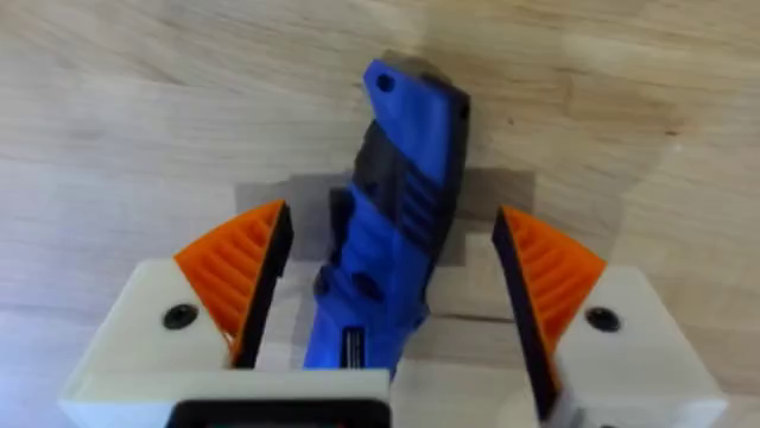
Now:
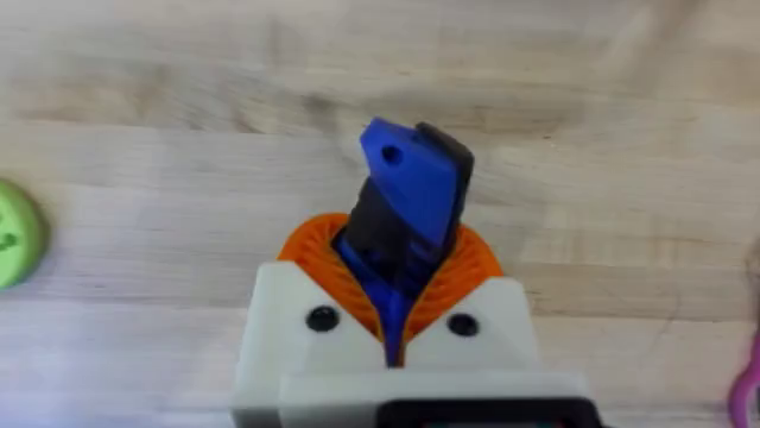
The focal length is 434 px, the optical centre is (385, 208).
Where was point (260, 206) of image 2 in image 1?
[187, 200]
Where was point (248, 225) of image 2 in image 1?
[171, 225]
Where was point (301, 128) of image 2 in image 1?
[249, 82]
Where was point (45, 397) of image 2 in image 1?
out of view
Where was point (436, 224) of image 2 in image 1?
moved
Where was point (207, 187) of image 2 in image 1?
[101, 164]
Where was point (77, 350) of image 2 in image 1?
out of view
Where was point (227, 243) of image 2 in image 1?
[141, 247]
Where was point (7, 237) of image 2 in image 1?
out of view
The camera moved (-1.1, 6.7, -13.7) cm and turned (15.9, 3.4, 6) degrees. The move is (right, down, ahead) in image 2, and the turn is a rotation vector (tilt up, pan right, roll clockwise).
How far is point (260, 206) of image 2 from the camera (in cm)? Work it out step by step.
Match in image 1: (187, 200)
Lens distortion: small
Corrected for the turn = (187, 200) rotated by (-15.9, -3.4, -6) degrees = (153, 349)
Shift in y = 349 - 206 = 143 px
Pixels from centre = 349 - 208 = 141 px
Depth = (focal length * move down - pixels from centre * move ahead) / shift = (434 * 6.7 - 141 * (-13.7)) / 143 = (2907.8 - (-1931.7)) / 143 = 4839.5 / 143 = 33.8 cm
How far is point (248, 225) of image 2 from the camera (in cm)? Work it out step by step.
Match in image 1: (171, 225)
Lens distortion: small
Corrected for the turn = (171, 225) rotated by (-15.9, -3.4, -6) degrees = (134, 379)
Shift in y = 379 - 225 = 154 px
Pixels from centre = 379 - 208 = 171 px
Depth = (focal length * move down - pixels from centre * move ahead) / shift = (434 * 6.7 - 171 * (-13.7)) / 154 = (2907.8 - (-2342.7)) / 154 = 5250.5 / 154 = 34.1 cm
